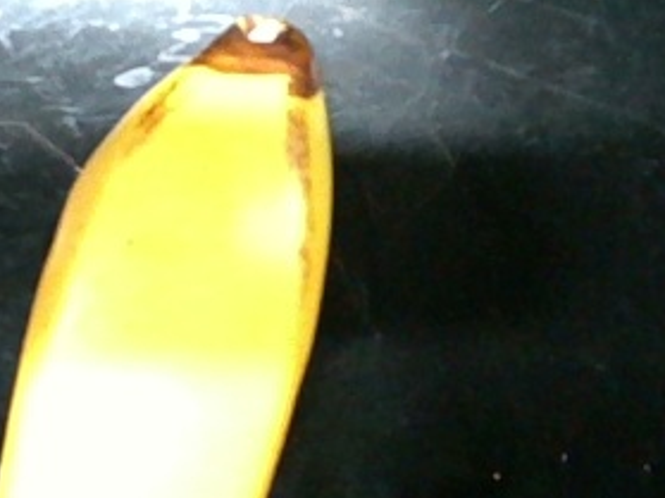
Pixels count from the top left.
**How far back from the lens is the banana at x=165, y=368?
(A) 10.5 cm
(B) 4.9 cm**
(A) 10.5 cm

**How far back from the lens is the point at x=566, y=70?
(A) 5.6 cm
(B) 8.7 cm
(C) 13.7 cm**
(C) 13.7 cm

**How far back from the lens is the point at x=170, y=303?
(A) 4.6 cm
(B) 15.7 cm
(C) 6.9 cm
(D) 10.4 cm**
(D) 10.4 cm

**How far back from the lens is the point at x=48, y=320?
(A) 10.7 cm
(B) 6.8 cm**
(A) 10.7 cm

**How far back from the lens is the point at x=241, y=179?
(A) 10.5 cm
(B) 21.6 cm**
(A) 10.5 cm

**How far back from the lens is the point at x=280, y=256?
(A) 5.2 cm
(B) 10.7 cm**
(B) 10.7 cm

